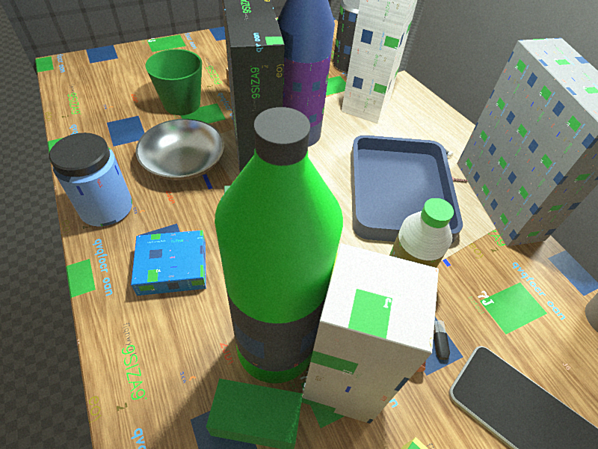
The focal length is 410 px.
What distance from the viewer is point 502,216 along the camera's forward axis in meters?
0.568

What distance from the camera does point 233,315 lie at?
1.148 feet

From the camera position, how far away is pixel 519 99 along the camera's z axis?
509 millimetres

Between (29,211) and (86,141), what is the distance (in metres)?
1.275

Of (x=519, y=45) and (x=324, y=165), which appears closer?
(x=519, y=45)

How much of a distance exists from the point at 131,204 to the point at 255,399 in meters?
0.324

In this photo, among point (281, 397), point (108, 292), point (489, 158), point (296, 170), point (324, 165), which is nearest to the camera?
point (296, 170)

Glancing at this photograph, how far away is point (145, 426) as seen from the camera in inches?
16.01

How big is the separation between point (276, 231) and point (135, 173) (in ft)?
1.453

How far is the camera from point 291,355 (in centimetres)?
37.9

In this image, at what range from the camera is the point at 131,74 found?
76.2 centimetres

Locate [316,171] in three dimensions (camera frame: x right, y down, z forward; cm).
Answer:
(1.1, -3.2, 25.1)

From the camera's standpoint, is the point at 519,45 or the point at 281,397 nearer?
the point at 281,397

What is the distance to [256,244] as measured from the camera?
0.817ft

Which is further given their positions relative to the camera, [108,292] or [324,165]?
[324,165]

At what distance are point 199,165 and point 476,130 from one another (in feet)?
1.359

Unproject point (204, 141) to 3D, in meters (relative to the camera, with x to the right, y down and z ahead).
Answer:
(-0.150, -0.132, 0.648)

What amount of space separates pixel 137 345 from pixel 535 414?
0.431 m

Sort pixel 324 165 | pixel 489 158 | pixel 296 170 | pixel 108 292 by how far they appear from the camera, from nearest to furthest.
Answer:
pixel 296 170 → pixel 108 292 → pixel 489 158 → pixel 324 165

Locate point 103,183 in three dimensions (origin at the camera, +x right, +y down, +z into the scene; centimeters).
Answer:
(-23.6, -4.9, 49.4)

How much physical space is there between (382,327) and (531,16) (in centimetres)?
86.1

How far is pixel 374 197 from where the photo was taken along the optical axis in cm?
60.4

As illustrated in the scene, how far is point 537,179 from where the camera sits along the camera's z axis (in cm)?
49.6
